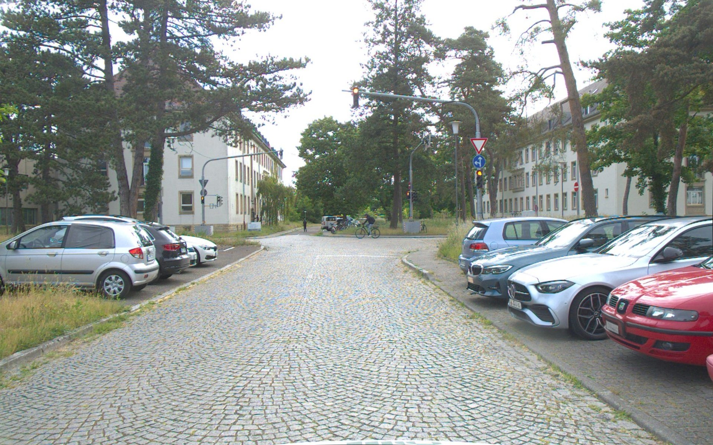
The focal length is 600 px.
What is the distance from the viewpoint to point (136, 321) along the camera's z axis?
9.88m

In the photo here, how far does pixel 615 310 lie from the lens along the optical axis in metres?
6.40

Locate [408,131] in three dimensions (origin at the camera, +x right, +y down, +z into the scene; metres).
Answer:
(3.94, -7.14, 50.97)

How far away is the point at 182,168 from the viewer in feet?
199

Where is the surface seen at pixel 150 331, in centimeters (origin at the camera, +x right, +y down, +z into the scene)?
(-305, 155, 864)

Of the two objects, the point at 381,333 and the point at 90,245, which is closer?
the point at 381,333

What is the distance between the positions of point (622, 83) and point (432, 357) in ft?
34.9

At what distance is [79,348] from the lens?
7865mm

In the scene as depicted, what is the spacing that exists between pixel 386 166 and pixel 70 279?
4552 centimetres

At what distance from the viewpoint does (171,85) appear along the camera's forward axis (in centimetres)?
3071

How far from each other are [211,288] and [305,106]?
77.1ft

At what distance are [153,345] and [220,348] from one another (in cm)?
102

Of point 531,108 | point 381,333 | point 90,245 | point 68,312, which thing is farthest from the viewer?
point 531,108

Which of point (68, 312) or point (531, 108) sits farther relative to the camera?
point (531, 108)

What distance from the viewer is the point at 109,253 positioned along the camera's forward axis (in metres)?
11.9

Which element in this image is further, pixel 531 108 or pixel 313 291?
pixel 531 108

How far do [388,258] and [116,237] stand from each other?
513 inches

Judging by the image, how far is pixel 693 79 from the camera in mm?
13045

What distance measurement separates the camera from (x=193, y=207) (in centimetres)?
6036

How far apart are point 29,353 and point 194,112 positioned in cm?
2518

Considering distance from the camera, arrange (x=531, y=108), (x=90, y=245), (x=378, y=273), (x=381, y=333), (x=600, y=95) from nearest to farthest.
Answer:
(x=381, y=333) → (x=90, y=245) → (x=378, y=273) → (x=531, y=108) → (x=600, y=95)

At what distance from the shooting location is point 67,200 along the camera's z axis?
168 ft

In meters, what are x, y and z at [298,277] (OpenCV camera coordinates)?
(-1.67, 1.47, 15.71)
